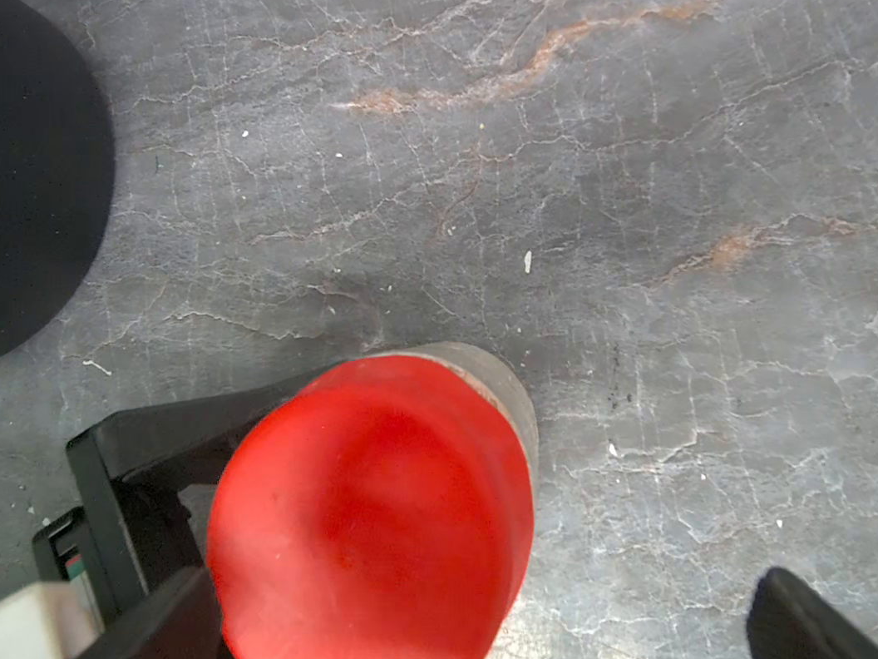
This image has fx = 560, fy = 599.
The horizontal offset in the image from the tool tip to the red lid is 2 centimetres to the left.
